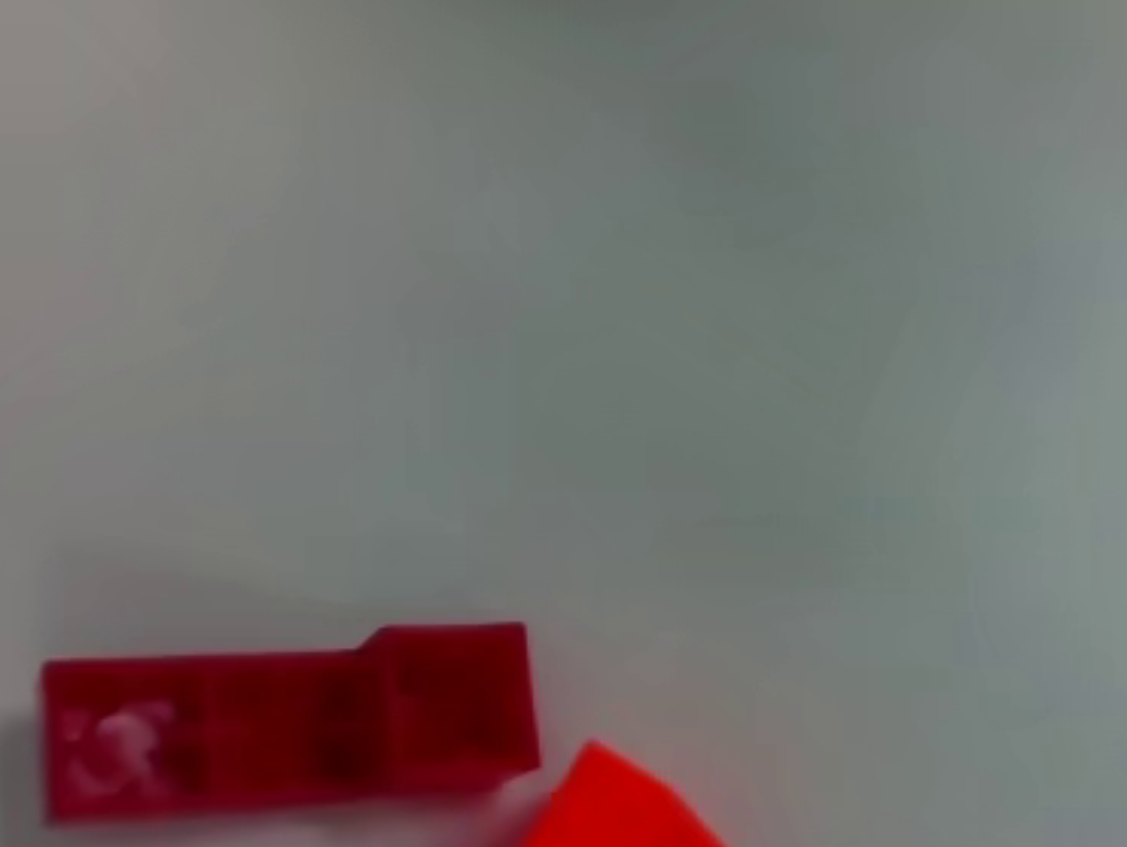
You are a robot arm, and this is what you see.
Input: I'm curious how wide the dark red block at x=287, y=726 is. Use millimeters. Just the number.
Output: 16
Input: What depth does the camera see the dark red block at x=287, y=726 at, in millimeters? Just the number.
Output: 188
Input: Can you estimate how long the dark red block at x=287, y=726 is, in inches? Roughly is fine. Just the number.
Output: 2
